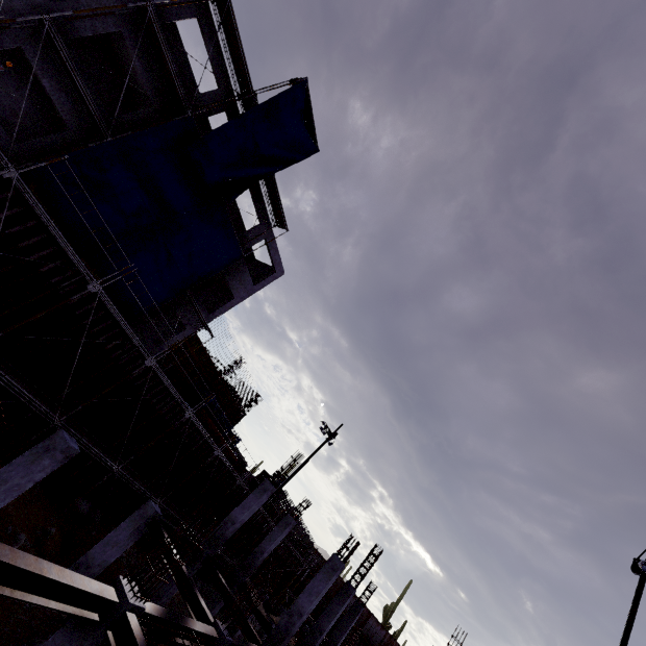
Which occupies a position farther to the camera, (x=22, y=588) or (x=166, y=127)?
(x=166, y=127)

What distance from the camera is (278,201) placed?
2239 cm

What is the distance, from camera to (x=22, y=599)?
184 inches

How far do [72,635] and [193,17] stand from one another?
23.2 m

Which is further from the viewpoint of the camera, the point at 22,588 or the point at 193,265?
the point at 193,265

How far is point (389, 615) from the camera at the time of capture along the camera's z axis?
4531 cm

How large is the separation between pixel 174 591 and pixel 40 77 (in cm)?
2265

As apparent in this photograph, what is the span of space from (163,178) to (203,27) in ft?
26.2

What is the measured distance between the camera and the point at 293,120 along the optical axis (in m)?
20.1

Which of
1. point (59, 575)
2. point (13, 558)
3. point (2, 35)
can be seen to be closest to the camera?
point (13, 558)

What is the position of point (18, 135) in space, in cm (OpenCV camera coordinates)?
(-1512, -927, 1651)

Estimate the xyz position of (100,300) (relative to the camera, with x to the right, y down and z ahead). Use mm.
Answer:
(-9188, -932, 13684)

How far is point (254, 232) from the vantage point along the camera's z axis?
2353cm

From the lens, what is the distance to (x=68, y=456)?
30.3 ft

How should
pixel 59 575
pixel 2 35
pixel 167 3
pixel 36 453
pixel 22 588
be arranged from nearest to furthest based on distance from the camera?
pixel 22 588 → pixel 59 575 → pixel 36 453 → pixel 2 35 → pixel 167 3

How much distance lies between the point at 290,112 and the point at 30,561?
22.0 meters

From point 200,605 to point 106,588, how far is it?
5.62 m

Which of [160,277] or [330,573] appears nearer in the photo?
[330,573]

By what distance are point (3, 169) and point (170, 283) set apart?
8.94 metres

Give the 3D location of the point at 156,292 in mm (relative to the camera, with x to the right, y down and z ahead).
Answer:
(-9239, -1715, 18436)

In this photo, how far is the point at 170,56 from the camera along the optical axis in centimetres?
1641

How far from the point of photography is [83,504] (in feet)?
50.8

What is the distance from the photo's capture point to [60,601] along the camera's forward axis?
209 inches
